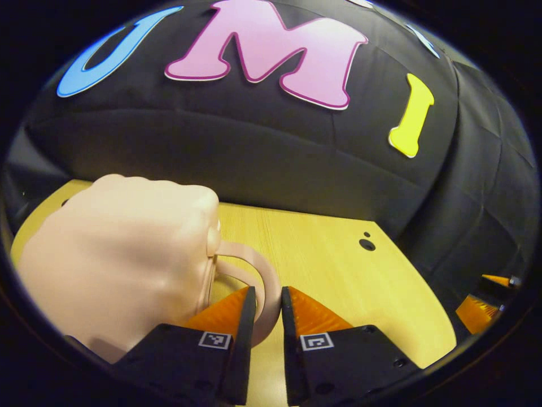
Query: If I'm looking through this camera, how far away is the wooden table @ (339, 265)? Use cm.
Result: 36.6
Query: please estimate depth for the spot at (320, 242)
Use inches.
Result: 16.9
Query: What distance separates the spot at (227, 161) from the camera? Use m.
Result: 0.366
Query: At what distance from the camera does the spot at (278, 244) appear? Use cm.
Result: 39.3
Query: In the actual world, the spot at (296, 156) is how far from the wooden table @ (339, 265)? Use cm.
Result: 28.8
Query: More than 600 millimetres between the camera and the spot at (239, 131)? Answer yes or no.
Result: no
